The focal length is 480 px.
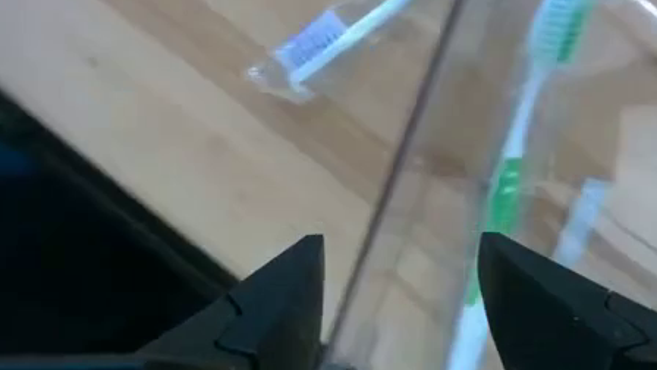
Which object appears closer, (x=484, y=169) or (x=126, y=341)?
(x=484, y=169)

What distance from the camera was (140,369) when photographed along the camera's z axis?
37mm

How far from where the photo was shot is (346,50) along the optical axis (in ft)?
0.612

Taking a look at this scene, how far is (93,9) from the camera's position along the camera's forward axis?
214 mm

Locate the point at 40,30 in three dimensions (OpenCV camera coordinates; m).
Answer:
(-0.130, -0.070, 0.225)

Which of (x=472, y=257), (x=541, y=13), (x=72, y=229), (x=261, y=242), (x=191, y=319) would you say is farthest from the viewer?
(x=72, y=229)

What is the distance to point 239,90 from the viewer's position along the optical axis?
0.204 metres

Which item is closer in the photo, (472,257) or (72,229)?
(472,257)

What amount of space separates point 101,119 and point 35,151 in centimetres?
4.3

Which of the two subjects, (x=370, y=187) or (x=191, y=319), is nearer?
(x=191, y=319)

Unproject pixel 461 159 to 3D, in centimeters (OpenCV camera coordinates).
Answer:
(5.3, -1.0, 18.4)

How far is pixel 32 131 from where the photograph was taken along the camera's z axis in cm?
24.1

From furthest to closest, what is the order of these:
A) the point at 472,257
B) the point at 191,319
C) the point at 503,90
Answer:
the point at 472,257, the point at 503,90, the point at 191,319

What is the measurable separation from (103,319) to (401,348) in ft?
0.514

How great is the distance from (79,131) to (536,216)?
20.8 cm

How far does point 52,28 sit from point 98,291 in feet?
0.425

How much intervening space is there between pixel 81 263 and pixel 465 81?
21.0 cm

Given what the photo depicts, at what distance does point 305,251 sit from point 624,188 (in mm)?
136

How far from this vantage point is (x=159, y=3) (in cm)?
20.5

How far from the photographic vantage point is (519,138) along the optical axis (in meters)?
0.175

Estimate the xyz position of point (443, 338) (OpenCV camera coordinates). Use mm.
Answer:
(51, 67, 207)

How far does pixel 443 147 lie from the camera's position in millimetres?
185

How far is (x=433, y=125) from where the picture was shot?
0.605ft
